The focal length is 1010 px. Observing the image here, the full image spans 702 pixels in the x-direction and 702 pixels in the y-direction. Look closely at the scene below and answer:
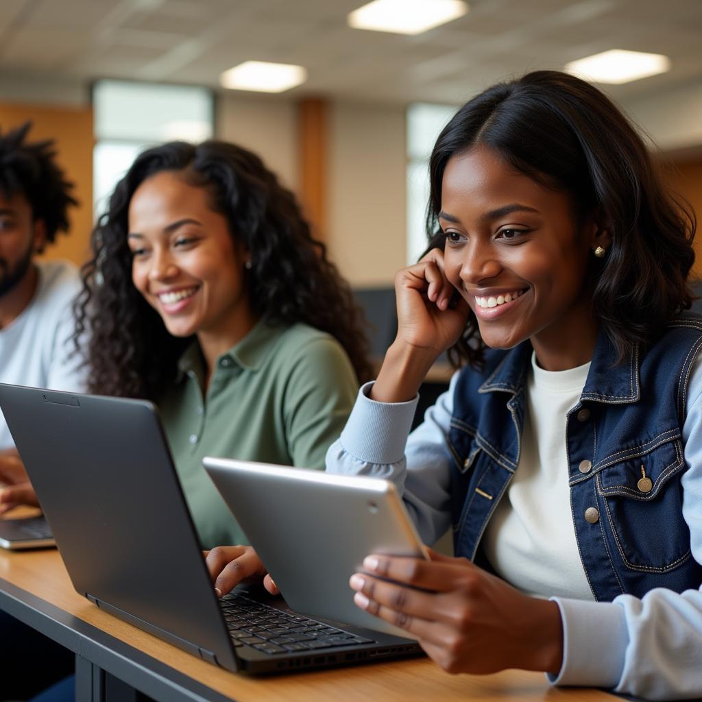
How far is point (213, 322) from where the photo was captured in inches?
71.4

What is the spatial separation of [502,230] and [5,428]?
1494 millimetres

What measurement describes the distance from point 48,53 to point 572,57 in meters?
3.50

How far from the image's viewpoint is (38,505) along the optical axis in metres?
1.72

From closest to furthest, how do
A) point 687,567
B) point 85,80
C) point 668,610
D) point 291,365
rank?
point 668,610 → point 687,567 → point 291,365 → point 85,80

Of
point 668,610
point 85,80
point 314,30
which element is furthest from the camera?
point 85,80

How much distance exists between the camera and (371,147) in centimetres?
855

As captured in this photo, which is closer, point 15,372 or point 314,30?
point 15,372

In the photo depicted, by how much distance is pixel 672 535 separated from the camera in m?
1.04

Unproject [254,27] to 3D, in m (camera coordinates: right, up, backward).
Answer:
(-0.58, 1.95, -6.07)

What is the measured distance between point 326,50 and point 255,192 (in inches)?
200

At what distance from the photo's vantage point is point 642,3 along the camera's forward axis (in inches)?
221

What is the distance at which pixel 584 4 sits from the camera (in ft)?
18.5

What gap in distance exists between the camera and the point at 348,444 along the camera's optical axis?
1201 millimetres

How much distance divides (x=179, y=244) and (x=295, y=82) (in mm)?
6025

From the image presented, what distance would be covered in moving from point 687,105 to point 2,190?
6.49m

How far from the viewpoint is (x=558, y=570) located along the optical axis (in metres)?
1.14

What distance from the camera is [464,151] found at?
115cm

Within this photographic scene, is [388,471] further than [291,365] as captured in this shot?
No

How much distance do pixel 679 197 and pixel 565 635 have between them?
1.89 ft

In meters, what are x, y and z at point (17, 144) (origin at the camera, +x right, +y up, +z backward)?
(-0.90, 0.56, -2.73)

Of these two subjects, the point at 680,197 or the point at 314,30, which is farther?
the point at 314,30

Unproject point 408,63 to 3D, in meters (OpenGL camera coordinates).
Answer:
(0.40, 2.00, -7.02)
